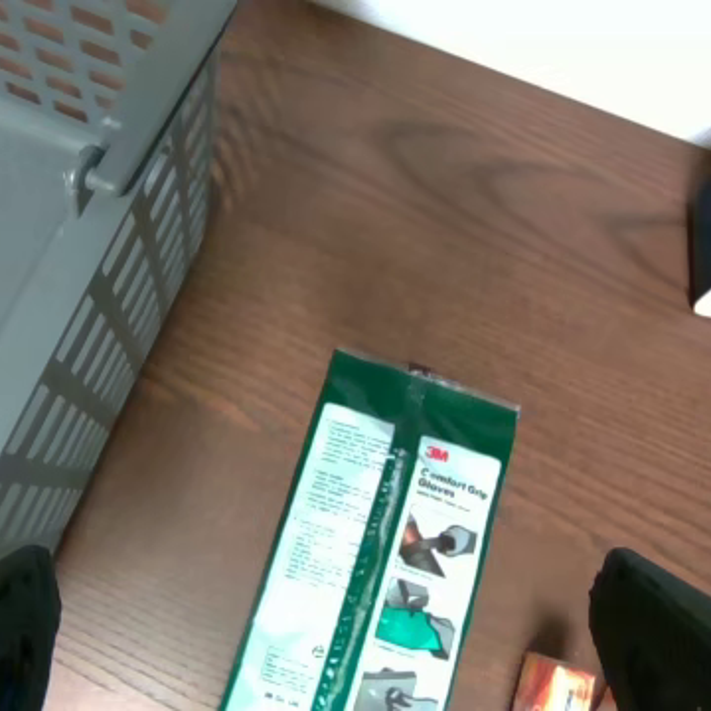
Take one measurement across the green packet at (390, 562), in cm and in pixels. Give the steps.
Real size ≈ 13.6 cm
Edge pixels: (279, 527), (476, 590)
Apparent size = √((476 - 279)² + (590 - 527)²) = 207 px
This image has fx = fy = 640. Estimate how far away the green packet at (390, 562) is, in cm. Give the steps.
Distance from the camera = focal length · real size / apparent size = 640 · 13.6 / 207 = 42.0 cm
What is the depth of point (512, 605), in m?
0.427
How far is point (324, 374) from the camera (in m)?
0.456
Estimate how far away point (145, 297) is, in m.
0.329
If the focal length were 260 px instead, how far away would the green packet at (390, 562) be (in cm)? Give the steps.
Distance from the camera = focal length · real size / apparent size = 260 · 13.6 / 207 = 17.1 cm
